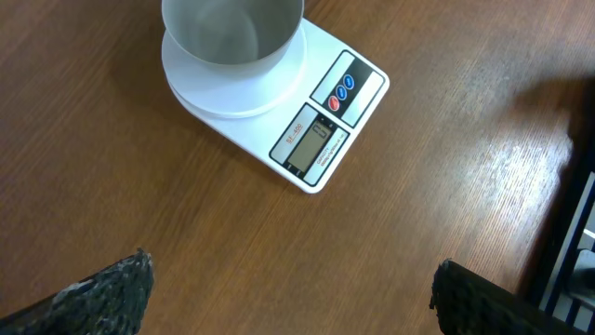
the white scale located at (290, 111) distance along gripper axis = 22.5 cm
